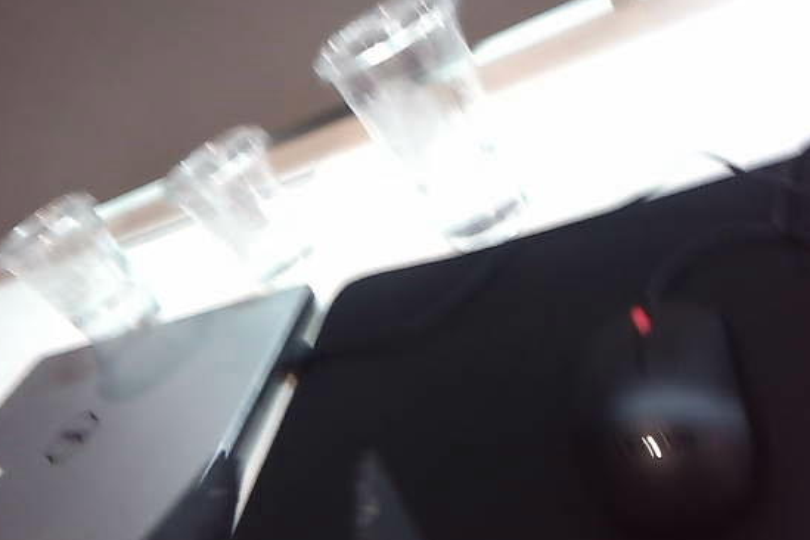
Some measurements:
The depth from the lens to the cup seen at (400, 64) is 0.370 m.
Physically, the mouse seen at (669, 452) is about 0.087 m in length.
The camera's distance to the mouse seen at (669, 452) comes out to 0.221 m.
